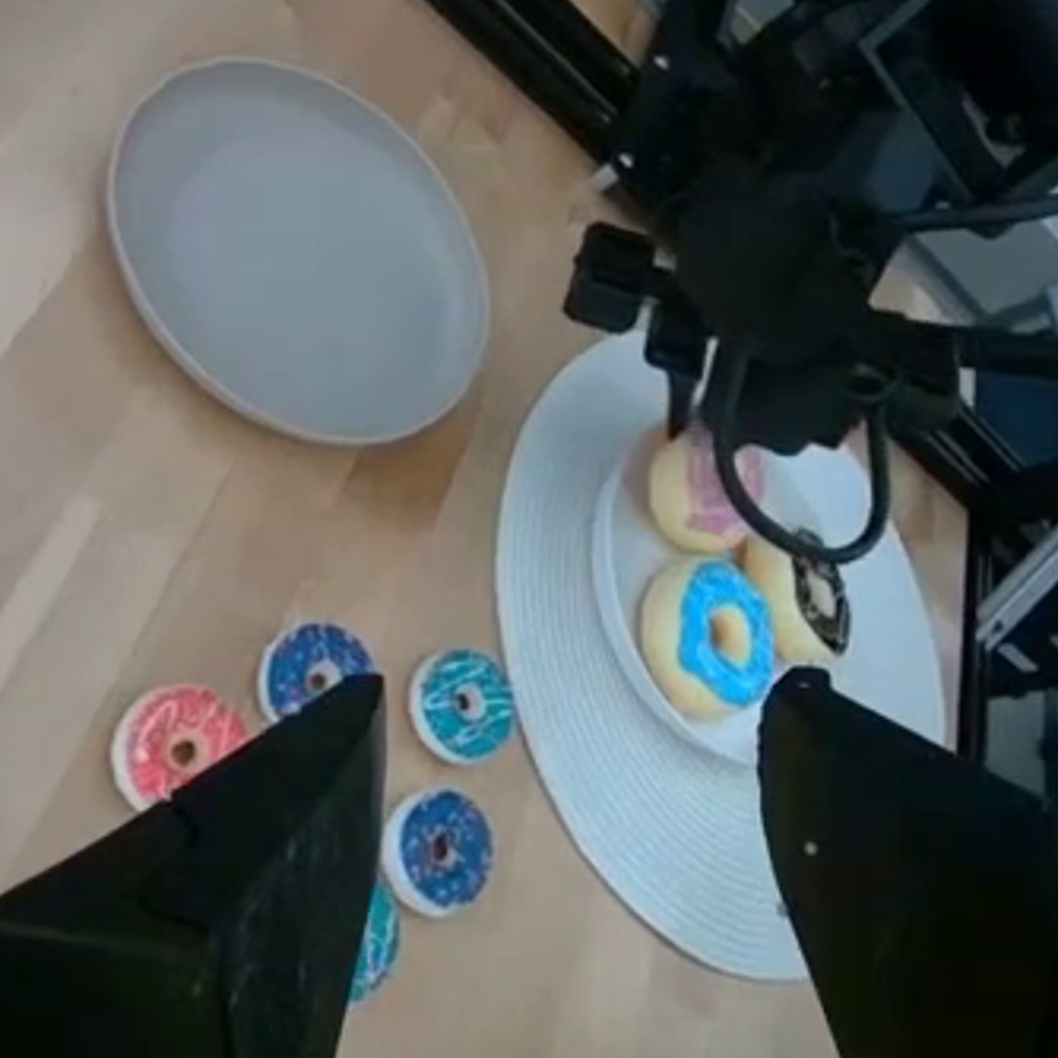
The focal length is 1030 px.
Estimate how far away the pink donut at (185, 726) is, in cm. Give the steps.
Real size ≈ 4.3 cm
Opposite edges: (116, 774), (219, 700)
Size in the image = √((219 − 116)² + (774 − 700)²) = 127 px
Distance from the camera = focal length × real size / size in the image = 1030 × 4.3 / 127 = 34.9 cm
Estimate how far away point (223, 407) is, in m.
0.427
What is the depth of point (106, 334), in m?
0.405
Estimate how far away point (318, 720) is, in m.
0.087
